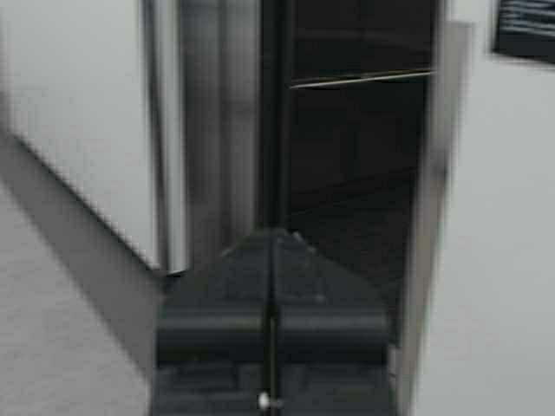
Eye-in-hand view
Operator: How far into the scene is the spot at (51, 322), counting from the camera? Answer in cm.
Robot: 205.1 centimeters.
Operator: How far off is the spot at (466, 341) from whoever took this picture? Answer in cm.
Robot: 106.6 centimeters.
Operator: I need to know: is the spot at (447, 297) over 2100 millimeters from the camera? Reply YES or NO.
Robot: NO.
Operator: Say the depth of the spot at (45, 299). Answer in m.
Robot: 2.175 meters.
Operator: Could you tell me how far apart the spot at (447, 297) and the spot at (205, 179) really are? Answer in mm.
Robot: 1247 millimeters.
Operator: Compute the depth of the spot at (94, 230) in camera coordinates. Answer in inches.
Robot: 107.7 inches.
